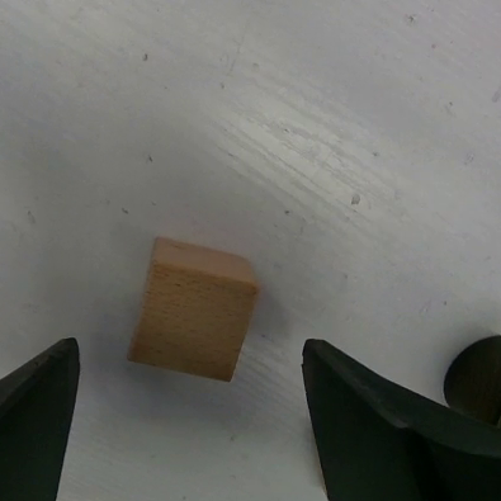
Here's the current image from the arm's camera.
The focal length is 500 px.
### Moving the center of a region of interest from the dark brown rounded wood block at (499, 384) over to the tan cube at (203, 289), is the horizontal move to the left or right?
Left.

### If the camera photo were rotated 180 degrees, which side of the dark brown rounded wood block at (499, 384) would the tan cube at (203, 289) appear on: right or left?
Right.

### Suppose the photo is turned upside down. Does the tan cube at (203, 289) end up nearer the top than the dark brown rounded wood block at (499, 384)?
No.

